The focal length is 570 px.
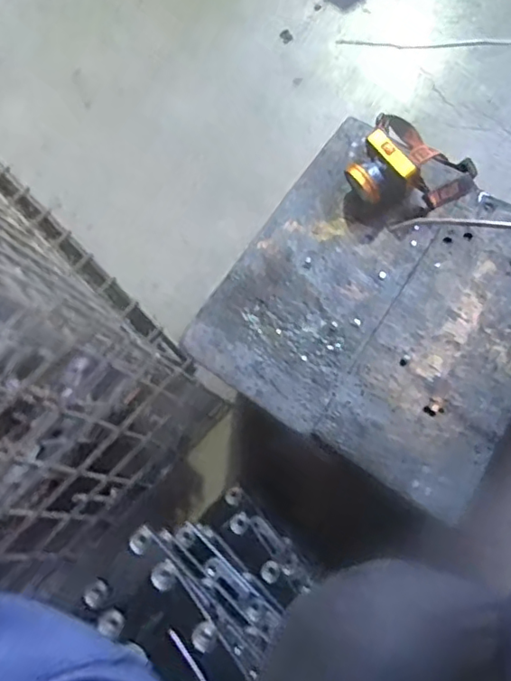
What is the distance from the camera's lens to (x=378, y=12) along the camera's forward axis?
1.009m

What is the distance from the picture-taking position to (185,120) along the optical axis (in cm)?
108.2

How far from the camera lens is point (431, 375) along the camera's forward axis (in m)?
0.614

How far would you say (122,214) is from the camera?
1098 millimetres

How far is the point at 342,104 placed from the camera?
1.013 m

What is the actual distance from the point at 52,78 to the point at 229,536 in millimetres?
952

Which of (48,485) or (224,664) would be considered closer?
(224,664)

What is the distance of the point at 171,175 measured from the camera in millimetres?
1085

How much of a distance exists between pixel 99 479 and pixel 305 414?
0.232m

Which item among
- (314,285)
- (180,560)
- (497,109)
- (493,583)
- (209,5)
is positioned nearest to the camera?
(180,560)

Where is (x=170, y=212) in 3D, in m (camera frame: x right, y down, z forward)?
(-0.154, -0.248, 1.078)

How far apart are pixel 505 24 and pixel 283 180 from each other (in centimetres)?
52.3

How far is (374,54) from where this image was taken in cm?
101.0

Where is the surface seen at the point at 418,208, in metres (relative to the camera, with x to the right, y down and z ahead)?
(0.197, -0.162, 0.648)

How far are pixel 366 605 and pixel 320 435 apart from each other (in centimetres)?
24.8

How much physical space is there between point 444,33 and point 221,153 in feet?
1.620

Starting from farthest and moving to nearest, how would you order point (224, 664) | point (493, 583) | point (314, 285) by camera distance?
point (493, 583) → point (314, 285) → point (224, 664)

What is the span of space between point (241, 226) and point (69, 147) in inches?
15.07

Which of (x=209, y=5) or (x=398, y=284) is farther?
(x=209, y=5)

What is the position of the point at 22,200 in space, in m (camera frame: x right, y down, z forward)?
(-0.354, -0.229, 0.930)

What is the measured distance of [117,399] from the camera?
72.1 cm

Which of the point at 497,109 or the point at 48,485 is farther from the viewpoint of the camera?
the point at 497,109

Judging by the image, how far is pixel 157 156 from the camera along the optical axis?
1.093 metres
